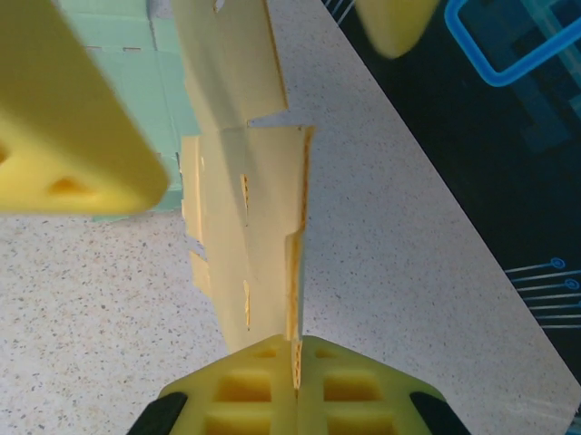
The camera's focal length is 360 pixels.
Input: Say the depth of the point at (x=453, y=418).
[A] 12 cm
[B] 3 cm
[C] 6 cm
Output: [C] 6 cm
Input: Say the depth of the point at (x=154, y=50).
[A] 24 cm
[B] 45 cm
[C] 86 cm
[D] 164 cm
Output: [B] 45 cm
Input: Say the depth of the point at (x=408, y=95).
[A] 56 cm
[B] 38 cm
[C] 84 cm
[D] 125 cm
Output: [A] 56 cm
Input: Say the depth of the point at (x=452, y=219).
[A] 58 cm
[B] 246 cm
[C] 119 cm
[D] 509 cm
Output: [A] 58 cm
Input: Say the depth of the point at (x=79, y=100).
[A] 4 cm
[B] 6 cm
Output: [B] 6 cm
